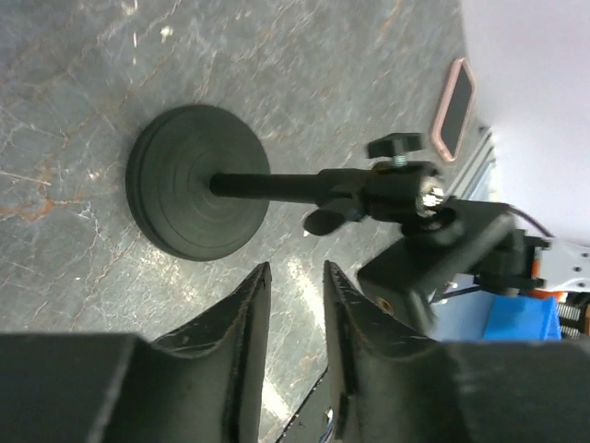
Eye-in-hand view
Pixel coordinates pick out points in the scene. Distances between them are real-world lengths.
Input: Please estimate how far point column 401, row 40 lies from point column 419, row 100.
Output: About 8.5 cm.
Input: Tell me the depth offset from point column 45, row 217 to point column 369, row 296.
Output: About -4.6 cm.
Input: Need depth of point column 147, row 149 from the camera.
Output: About 22.4 cm.
